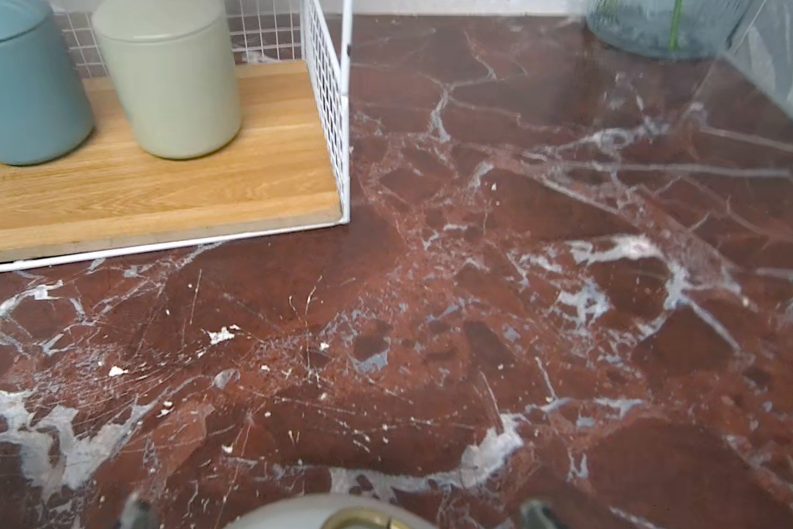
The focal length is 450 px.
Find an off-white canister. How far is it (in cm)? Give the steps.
Position in the image: (162, 21)
Endpoints: (113, 83), (230, 47)
Size in pixels = √((230 − 113)² + (83 − 47)²) = 122 px
Physical size ≈ 7.1 cm
Depth = focal length × physical size ÷ size in pixels = 450 × 7.1 ÷ 122 = 26.2 cm
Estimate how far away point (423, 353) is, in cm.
22.0
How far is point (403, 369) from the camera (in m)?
0.21
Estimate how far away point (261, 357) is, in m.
0.22
